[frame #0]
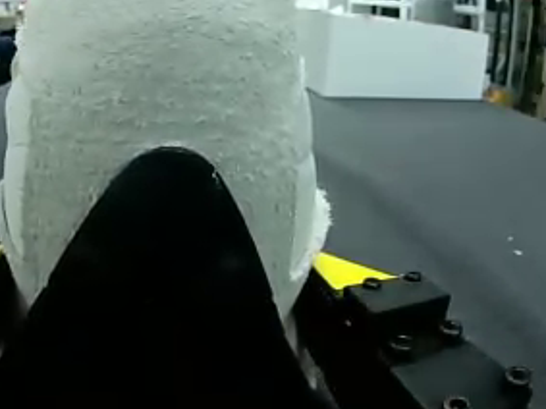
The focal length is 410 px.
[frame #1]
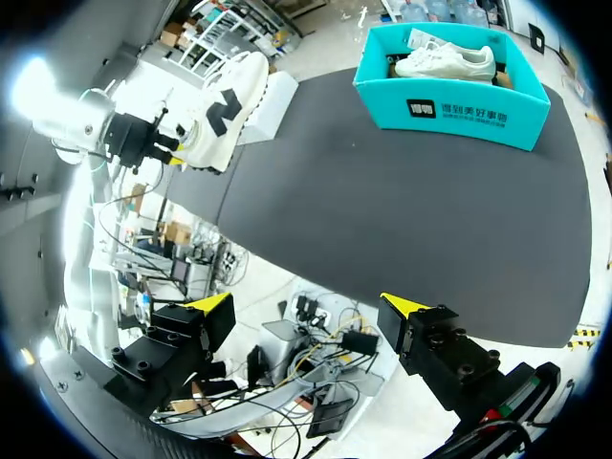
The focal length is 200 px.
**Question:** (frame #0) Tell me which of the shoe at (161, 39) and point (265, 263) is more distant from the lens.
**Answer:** point (265, 263)

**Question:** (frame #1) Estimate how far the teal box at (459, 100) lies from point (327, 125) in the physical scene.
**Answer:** ~38.6 centimeters

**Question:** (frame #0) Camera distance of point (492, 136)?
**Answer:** ~38.8 centimeters

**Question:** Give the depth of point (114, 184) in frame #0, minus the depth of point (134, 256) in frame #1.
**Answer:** -146.8 centimeters

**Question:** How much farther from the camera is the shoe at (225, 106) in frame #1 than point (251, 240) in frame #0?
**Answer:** 24.1 centimeters

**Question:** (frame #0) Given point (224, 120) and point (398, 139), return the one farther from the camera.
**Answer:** point (398, 139)

